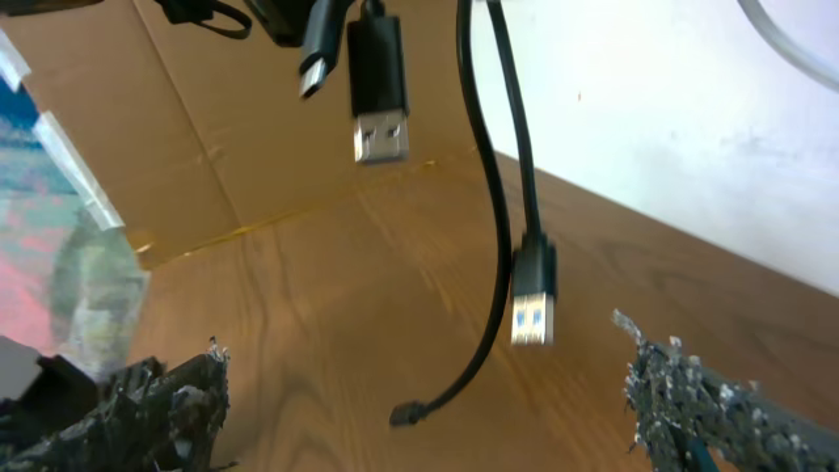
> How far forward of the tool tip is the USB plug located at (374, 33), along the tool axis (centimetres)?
approx. 4.7 centimetres
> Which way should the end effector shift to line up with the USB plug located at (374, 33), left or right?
left
